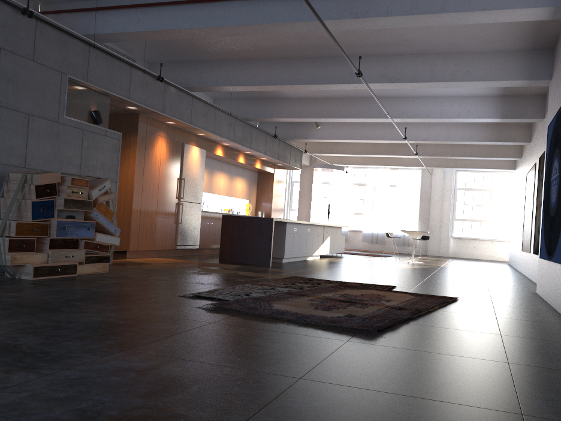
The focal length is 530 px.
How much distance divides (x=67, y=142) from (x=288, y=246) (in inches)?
220

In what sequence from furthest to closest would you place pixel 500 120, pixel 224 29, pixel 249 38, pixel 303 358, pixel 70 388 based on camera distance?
pixel 500 120, pixel 249 38, pixel 224 29, pixel 303 358, pixel 70 388

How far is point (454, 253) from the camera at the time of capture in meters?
22.5

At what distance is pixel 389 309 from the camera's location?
5.42 metres

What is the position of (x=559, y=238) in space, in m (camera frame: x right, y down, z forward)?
(3.50, 0.35, 6.51)

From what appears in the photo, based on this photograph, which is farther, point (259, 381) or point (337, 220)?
point (337, 220)

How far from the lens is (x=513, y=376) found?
10.2 ft

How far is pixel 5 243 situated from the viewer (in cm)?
601

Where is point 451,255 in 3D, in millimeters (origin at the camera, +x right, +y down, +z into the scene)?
(7382, 1926, 22574)

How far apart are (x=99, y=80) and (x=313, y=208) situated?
14.6 m

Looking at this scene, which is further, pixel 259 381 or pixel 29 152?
pixel 29 152

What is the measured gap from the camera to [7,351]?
3028mm

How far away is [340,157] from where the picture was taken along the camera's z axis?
847 inches

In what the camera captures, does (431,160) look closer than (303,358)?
No

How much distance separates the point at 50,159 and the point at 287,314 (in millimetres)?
4497

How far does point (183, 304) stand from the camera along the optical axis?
5079 mm

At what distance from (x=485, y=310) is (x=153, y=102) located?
21.7 ft

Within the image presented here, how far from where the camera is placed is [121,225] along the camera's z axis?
10.0 m

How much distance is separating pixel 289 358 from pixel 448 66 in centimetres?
729

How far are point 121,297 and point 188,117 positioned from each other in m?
6.12

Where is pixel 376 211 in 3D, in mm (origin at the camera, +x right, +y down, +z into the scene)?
(4281, 69, 23599)

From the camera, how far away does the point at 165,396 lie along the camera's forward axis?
2.41 metres

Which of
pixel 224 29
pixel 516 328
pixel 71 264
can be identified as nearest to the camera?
pixel 516 328
